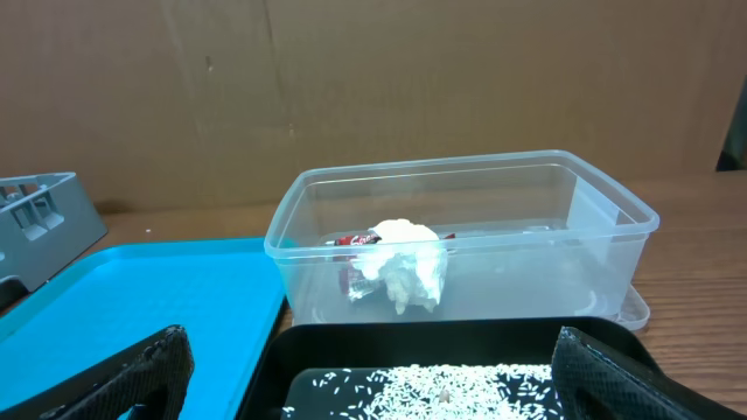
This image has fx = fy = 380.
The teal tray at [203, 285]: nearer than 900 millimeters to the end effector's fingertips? Yes
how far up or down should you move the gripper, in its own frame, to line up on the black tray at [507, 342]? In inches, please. Down: 5.8 inches
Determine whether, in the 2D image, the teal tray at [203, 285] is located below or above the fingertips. Above
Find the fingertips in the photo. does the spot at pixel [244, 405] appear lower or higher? Lower
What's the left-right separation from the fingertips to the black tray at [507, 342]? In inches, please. Right: 4.2 inches
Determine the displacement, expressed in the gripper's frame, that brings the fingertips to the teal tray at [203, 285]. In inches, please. Left: 7.8 inches; down: 7.7 inches; forward: 11.6 inches
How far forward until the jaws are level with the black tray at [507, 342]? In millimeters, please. 155 millimeters
